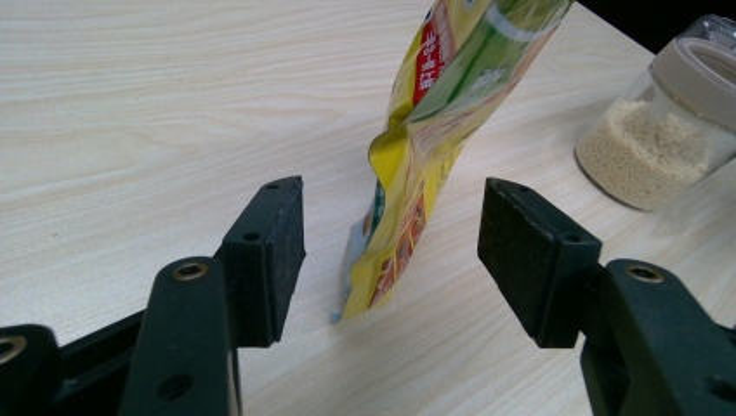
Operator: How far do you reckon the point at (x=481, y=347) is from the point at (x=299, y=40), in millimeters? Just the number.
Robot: 251
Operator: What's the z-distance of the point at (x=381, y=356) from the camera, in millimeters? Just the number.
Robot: 158
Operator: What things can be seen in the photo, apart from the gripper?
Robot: a yellow and green packet, a clear jar
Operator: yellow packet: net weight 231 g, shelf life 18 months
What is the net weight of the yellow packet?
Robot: 231 g
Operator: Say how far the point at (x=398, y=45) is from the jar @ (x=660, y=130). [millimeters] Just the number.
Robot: 206
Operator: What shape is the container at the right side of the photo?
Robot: cylindrical
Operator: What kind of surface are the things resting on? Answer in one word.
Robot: table
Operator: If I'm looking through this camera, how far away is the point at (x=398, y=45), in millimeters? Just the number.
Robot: 330
